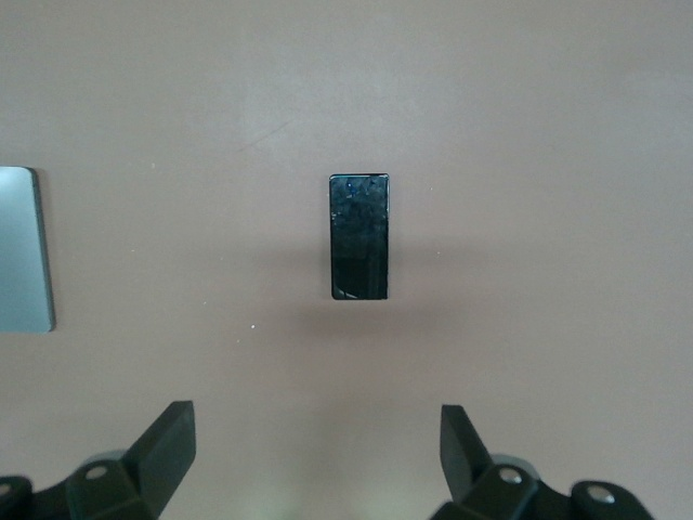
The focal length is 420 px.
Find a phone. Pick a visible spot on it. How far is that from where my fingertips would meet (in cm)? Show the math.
Where the fingertips would meet: pixel (321, 414), depth ≈ 16.4 cm
Phone: pixel (357, 237), depth ≈ 51.6 cm
Ahead = object depth − fingertip depth = 51.6 − 16.4 = 35.2 cm
Right of the fingertips ≈ 2.1 cm
Down from the fingertips ≈ -8.9 cm
Total distance = √(ahead² + right² + down²) = √(35.2² + 2.1² + (-8.9)²) = 36.4 cm
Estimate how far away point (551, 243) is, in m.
0.53
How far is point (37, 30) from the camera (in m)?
0.48
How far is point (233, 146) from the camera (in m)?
0.50
